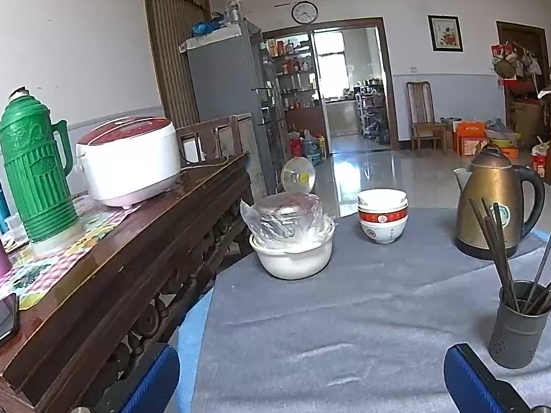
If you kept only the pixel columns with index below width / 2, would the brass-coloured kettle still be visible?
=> no
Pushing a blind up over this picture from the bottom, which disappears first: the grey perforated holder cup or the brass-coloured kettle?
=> the grey perforated holder cup
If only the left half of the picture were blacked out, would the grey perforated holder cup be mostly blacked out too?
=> no
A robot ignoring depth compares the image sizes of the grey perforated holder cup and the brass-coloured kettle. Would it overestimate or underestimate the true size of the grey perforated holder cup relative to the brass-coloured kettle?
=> overestimate
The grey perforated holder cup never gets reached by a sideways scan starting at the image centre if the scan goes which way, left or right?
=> left
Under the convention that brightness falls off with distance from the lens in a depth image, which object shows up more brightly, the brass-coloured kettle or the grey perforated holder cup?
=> the grey perforated holder cup
